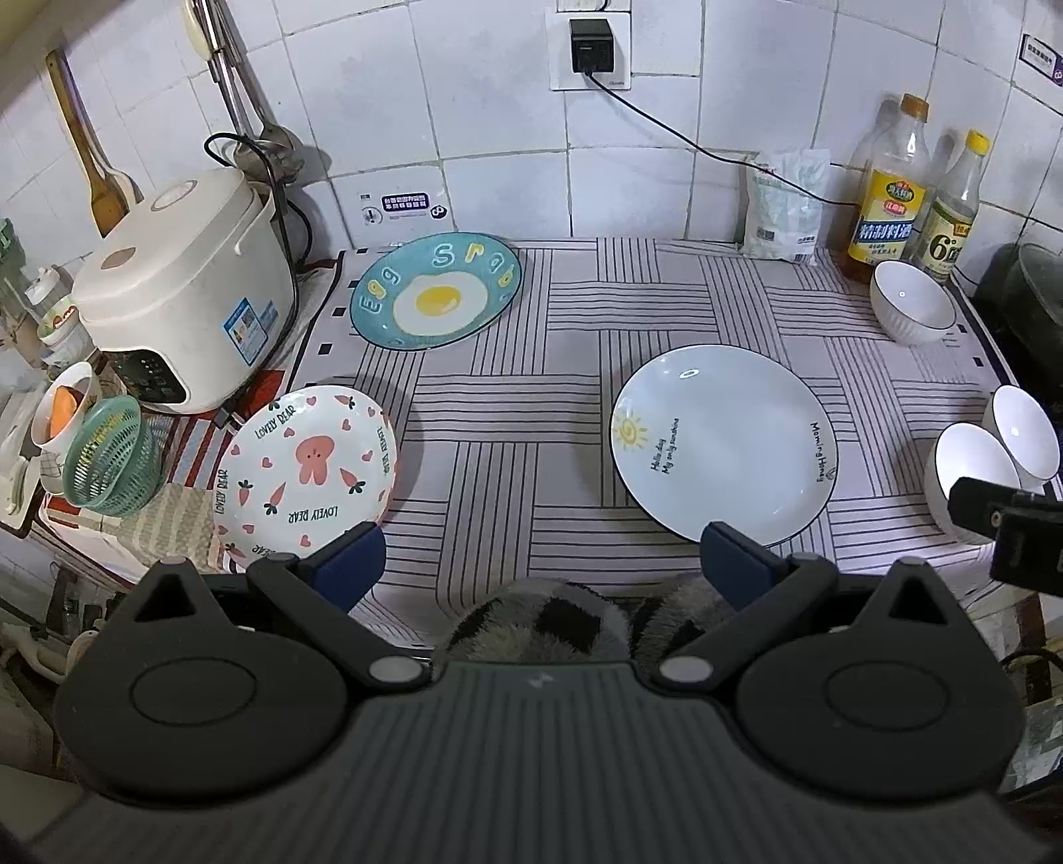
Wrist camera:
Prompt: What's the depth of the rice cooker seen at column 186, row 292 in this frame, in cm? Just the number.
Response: 37.9

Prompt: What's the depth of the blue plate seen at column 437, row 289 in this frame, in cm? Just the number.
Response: 56.6

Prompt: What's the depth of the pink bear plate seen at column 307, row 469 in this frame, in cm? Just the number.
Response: 43.9

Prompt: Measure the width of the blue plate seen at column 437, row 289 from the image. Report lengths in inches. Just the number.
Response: 7.8

